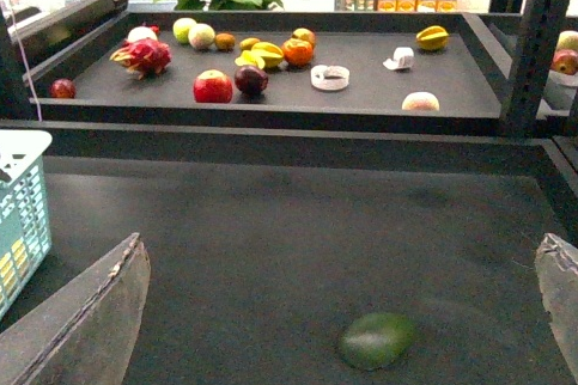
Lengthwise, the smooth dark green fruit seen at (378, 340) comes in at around 4 in.
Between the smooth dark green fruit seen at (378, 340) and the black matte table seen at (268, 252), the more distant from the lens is the black matte table.
